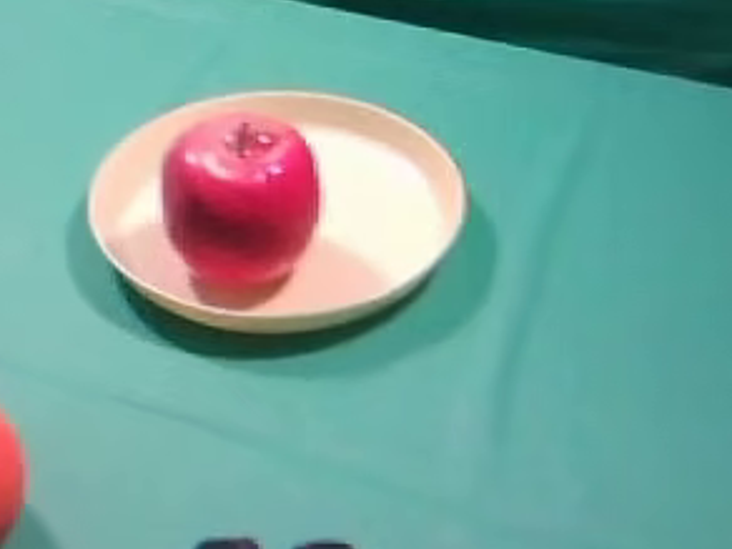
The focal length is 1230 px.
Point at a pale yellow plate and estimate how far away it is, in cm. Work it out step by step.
Position in the image: (392, 184)
Edges: (88, 211), (465, 211)
Apparent span = 465 - 88 = 377 px
True span ≈ 18.6 cm
Depth = focal length × true span / apparent span = 1230 × 18.6 / 377 = 60.7 cm
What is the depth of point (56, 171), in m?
0.67
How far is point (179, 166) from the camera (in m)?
0.55
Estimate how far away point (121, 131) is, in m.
0.70
